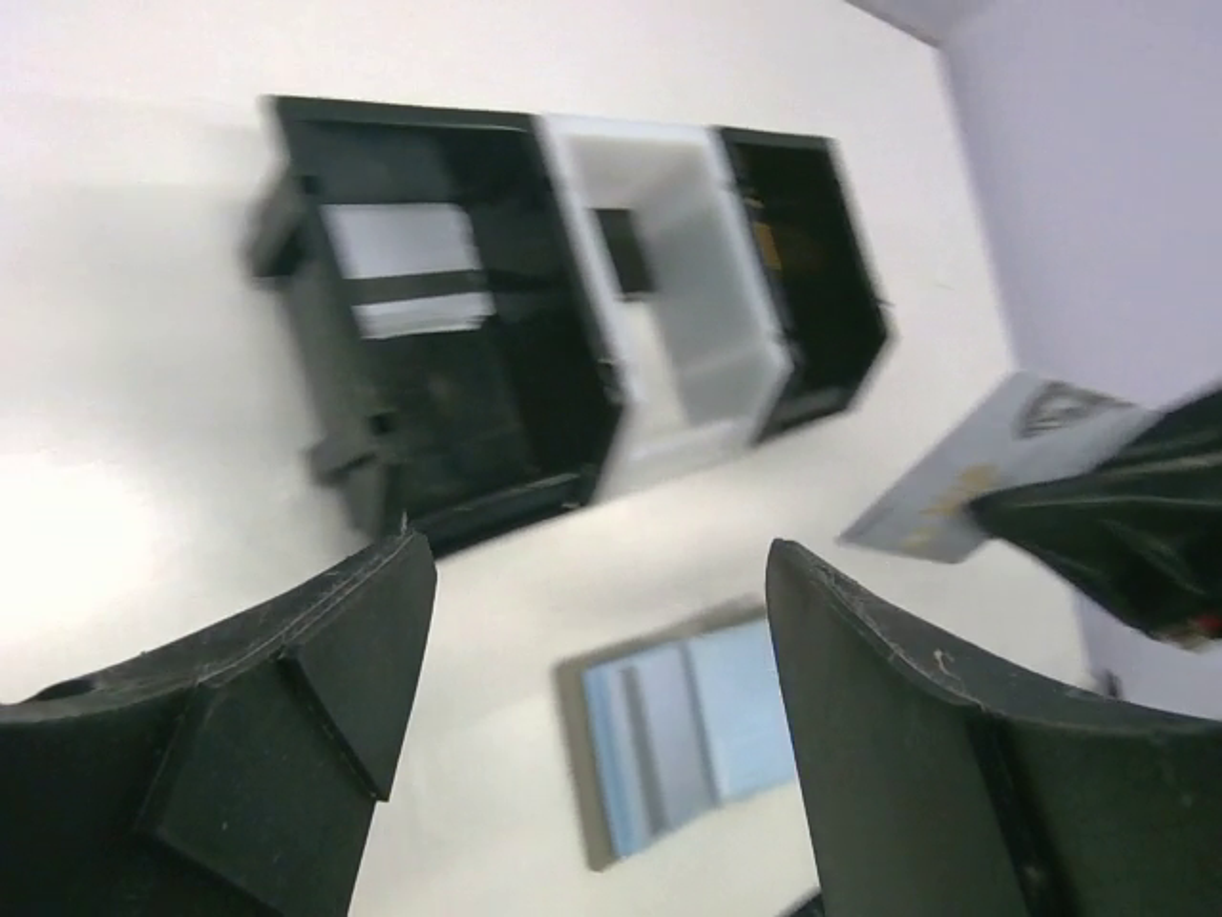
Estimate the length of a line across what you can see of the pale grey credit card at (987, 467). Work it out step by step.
Actual size ≈ 7.9 cm
Edge pixels: (875, 547), (1093, 392)
Apparent size = sqrt((1093 - 875)^2 + (547 - 392)^2) = 267 px
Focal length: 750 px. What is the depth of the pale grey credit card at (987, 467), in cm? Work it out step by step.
Depth = focal length * actual size / apparent size = 750 * 7.9 / 267 = 22.2 cm
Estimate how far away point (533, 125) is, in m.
0.331
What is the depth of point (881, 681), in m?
0.081
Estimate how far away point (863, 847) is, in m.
0.086
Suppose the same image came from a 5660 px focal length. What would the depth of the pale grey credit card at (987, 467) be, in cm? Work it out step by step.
Depth = focal length * actual size / apparent size = 5660 * 7.9 / 267 = 167.5 cm
